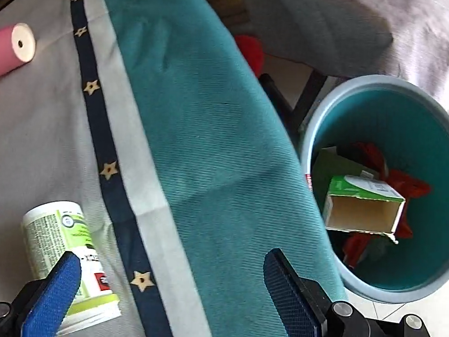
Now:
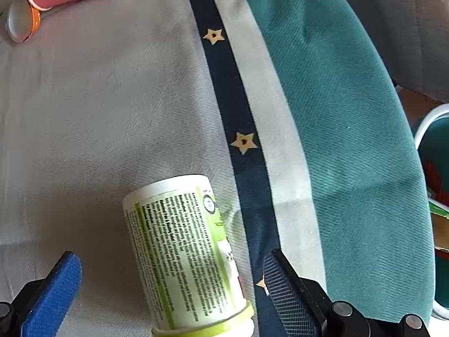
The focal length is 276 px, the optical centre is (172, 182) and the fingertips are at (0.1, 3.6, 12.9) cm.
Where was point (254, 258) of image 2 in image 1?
[126, 261]
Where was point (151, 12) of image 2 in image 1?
[52, 75]
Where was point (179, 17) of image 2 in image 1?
[69, 76]
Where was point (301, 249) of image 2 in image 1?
[163, 251]
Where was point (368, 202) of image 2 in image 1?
[225, 200]
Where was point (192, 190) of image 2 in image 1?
[53, 212]
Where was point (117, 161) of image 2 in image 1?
[32, 199]
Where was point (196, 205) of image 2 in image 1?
[55, 223]
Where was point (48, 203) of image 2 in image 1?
out of view
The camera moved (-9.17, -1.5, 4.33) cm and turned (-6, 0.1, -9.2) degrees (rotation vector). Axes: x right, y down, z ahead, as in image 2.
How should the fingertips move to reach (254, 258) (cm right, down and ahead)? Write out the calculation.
Same point in image 1: (126, 261)
Lens distortion: small
Corrected for the turn = (126, 261) rotated by (6, -0.1, 9.2) degrees = (117, 223)
Disparity in x = 117 - 254 = -137 px
Pixels from centre = 117 - 172 = -55 px
Depth = (focal length × move right - pixels from centre × move ahead) / disparity = (276 × (-9.17) - (-55) × 4.33) / (-137) = (-2530.92 - (-238.15)) / (-137) = -2292.77 / (-137) = 16.7 cm
Right of the camera ≈ 5.3 cm
Down from the camera ≈ 4.9 cm
From the fingertips = (right, down, depth) - fingertips = (5.3, 4.9, 16.7) - (0.1, 3.6, 12.9) = (5.2, 1.3, 3.8) cm
Between the fingers? no
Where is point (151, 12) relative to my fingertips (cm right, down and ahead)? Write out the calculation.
Same point in image 1: (52, 75)
Lens distortion: too large to triangulate
Depth by eye ≈ 20.8 cm
Right of the camera ≈ -1.8 cm
Down from the camera ≈ -14.9 cm
From the fingertips = (right, down, depth) - fingertips = (-1.8, -14.9, 20.8) - (0.1, 3.6, 12.9) = (-1.9, -18.5, 7.9) cm
Between the fingers? no
